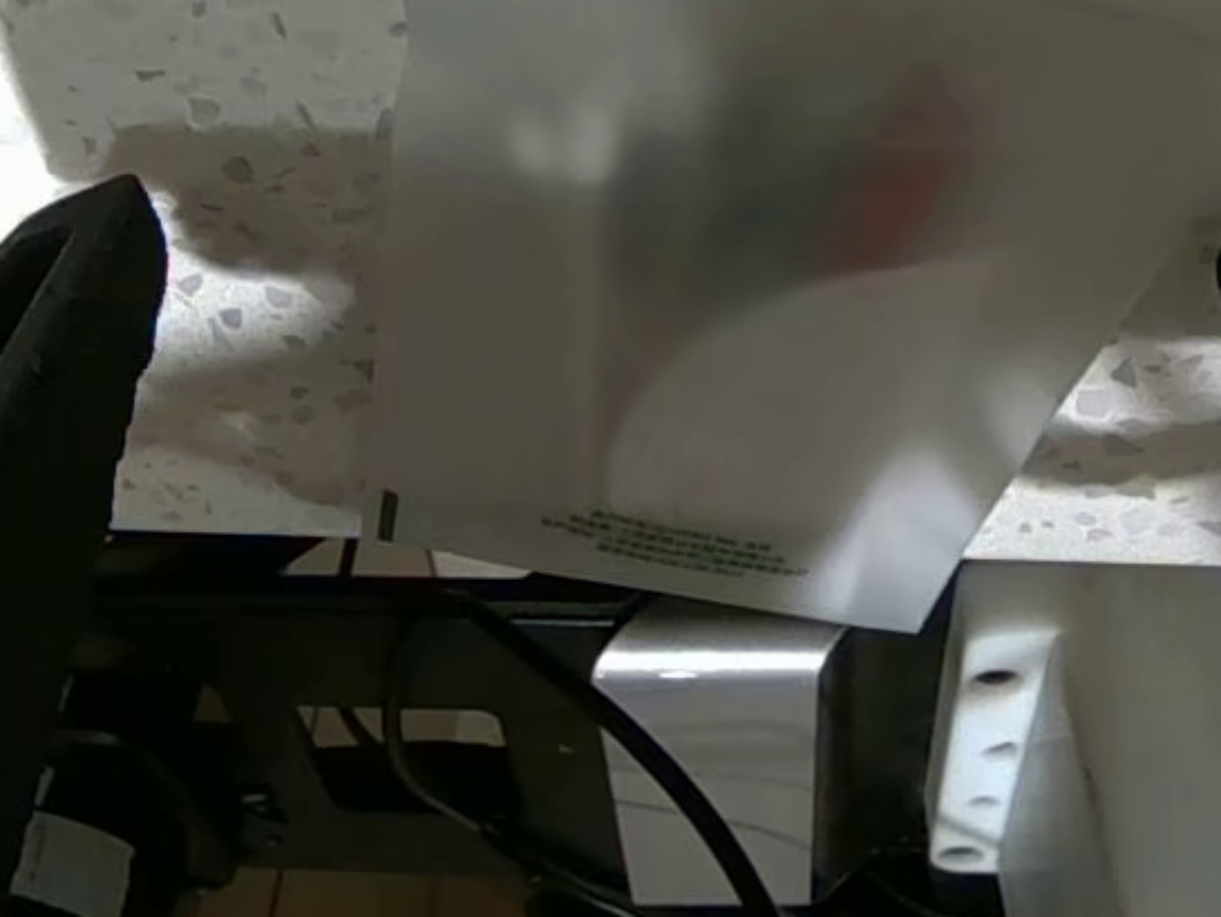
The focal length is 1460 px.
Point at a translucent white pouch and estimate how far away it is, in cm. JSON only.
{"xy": [819, 146], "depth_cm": 11.8}
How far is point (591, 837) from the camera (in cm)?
39.0
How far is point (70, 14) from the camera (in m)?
0.123
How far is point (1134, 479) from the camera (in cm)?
15.7
